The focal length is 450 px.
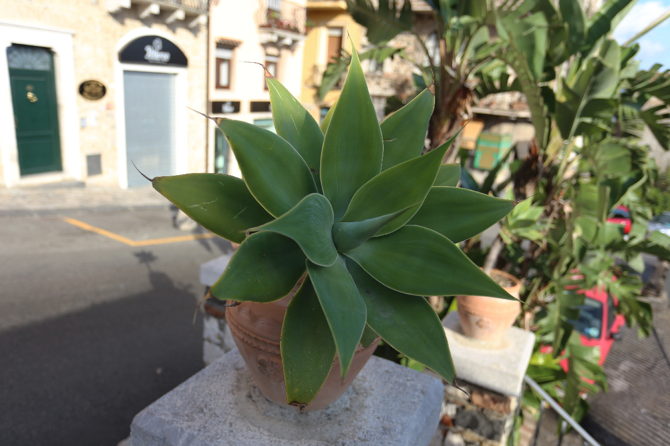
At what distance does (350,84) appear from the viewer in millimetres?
1143

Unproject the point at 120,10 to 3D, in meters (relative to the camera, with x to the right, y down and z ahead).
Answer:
(-5.42, -5.37, 11.26)

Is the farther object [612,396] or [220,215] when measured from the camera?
[612,396]

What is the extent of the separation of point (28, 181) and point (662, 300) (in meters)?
15.4

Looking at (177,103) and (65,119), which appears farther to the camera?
(177,103)

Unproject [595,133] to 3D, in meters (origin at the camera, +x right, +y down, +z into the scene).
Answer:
(2.30, -0.79, 3.93)

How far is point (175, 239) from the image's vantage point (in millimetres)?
9141

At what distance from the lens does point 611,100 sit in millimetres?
3260

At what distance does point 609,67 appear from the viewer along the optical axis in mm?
3279

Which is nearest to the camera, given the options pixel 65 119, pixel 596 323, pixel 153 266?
pixel 596 323

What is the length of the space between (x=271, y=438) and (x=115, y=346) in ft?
14.4

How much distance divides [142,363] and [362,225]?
4681 mm

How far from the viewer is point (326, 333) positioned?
1.08 m

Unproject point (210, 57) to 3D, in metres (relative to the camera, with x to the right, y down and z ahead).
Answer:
(-3.95, -5.25, 14.11)

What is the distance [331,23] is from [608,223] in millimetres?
17168

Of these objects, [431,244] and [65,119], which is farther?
[65,119]

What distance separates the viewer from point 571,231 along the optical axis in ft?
12.9

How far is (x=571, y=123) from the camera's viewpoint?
135 inches

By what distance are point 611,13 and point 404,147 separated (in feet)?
11.3

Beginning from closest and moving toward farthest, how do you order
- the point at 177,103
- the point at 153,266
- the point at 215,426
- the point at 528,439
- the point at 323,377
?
the point at 323,377
the point at 215,426
the point at 528,439
the point at 153,266
the point at 177,103

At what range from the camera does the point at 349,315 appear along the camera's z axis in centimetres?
99

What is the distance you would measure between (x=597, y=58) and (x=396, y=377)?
117 inches

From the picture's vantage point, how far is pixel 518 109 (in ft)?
62.4
